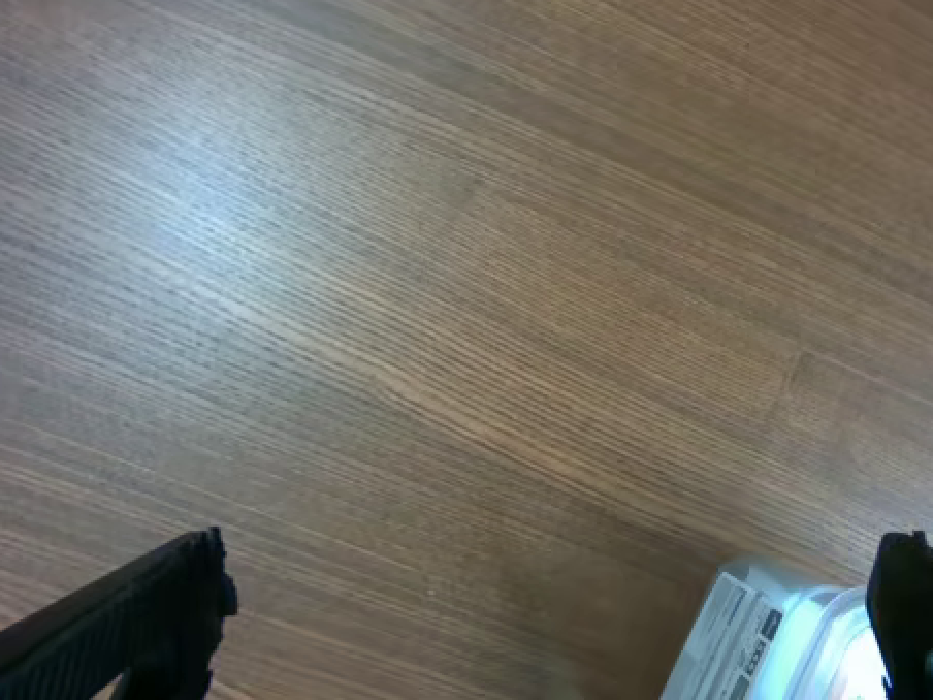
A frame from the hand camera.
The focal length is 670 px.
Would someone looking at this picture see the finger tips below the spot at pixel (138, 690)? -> no
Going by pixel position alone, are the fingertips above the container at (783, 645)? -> yes
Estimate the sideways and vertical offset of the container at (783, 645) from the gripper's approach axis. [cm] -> 7.3 cm to the right, then 11.1 cm down
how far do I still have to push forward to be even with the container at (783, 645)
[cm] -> 7.5 cm
